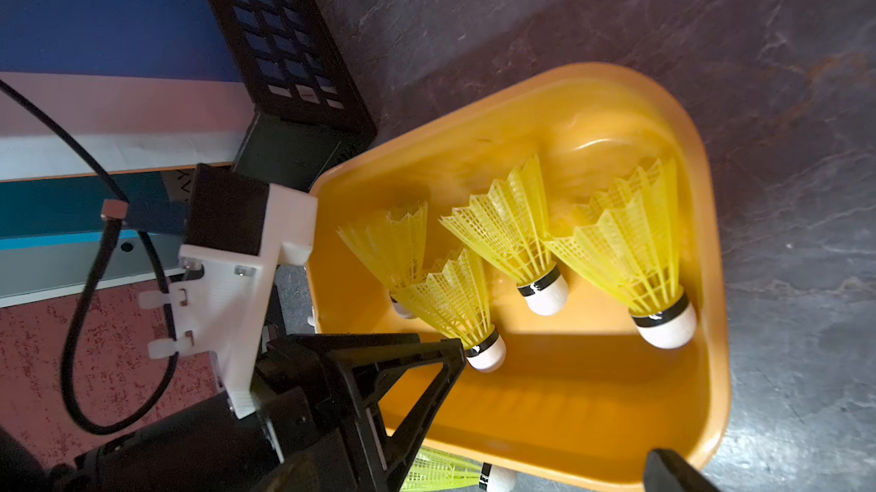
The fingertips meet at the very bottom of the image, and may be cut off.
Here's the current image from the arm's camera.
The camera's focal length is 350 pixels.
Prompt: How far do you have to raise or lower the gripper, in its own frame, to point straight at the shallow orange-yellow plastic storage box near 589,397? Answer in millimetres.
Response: Down: 63 millimetres

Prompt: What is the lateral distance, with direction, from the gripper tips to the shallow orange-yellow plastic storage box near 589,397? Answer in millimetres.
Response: Right: 65 millimetres

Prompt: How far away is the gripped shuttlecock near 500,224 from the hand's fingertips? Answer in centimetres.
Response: 10.9 centimetres

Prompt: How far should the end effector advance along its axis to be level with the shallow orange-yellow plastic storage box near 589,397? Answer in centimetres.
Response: 9.2 centimetres

